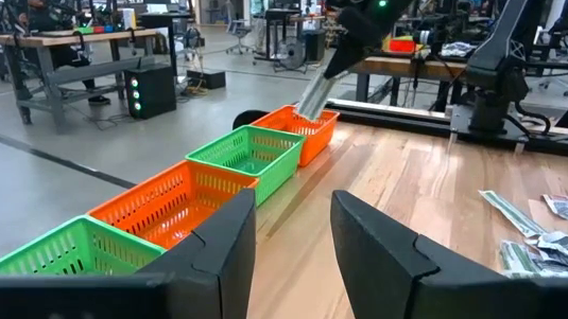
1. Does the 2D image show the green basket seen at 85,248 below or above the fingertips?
The green basket seen at 85,248 appears below the fingertips in the 2D image.
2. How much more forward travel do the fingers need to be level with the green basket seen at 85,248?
Looking down the gripper's axis, the fingertips are behind the green basket seen at 85,248 by 173 mm.
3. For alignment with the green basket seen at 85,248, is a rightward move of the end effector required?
no
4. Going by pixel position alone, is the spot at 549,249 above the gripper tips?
No.
